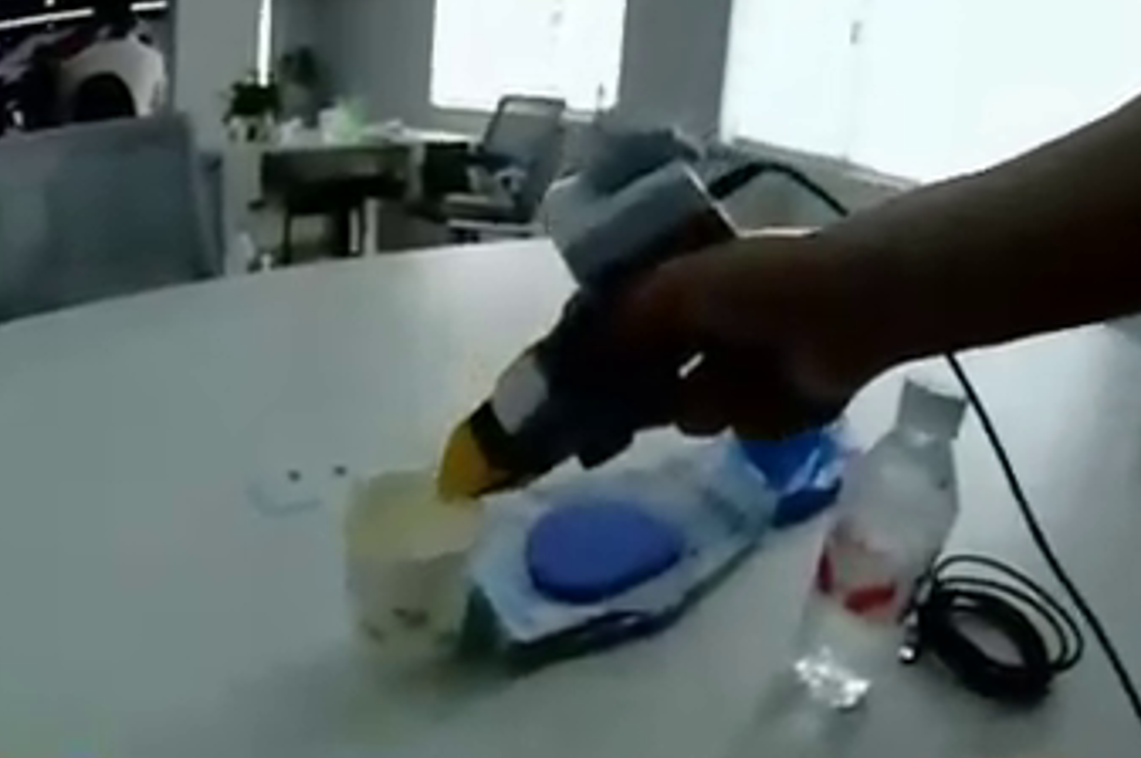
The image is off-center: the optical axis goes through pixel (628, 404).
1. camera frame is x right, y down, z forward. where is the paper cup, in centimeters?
(-7.7, 4.5, 31.4)
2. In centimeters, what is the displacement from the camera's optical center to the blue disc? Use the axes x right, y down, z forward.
(0.8, 6.5, 42.0)
